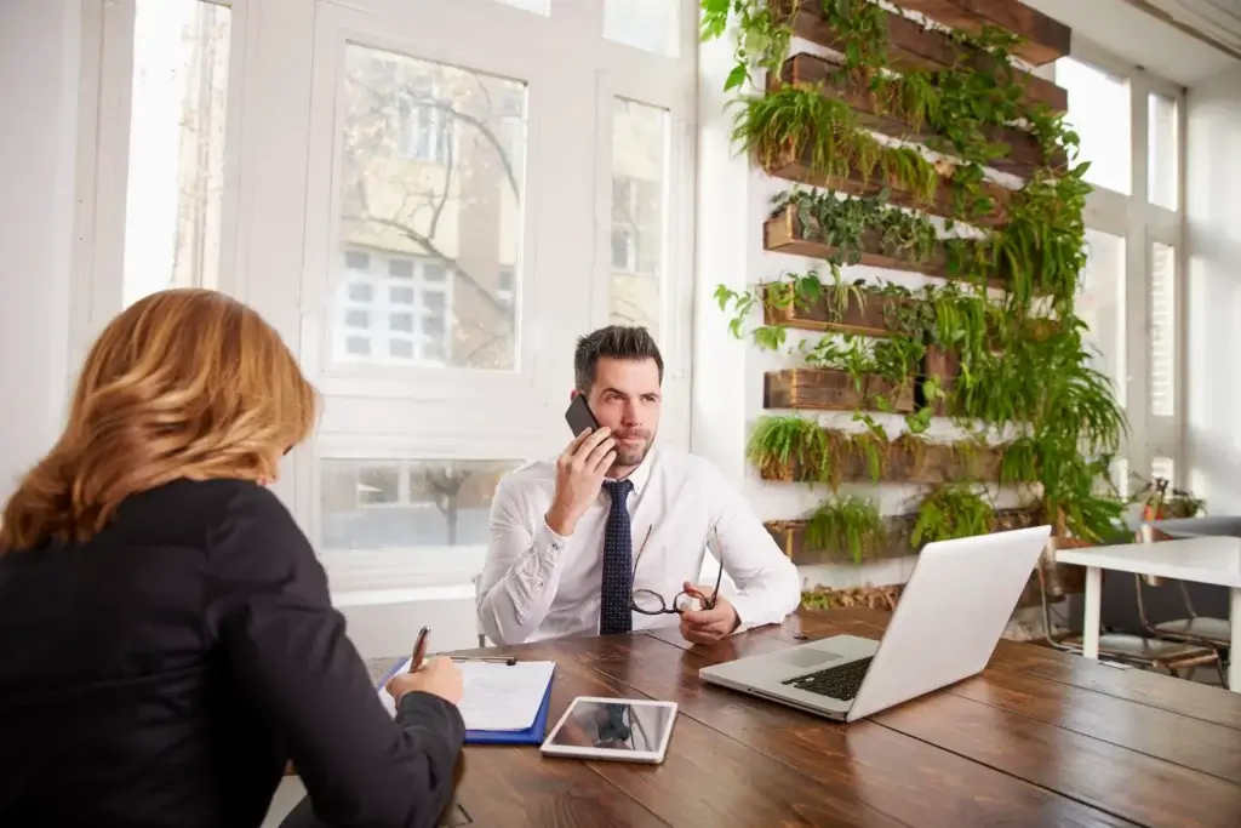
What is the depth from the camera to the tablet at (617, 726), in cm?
106.9
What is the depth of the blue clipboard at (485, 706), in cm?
104.0
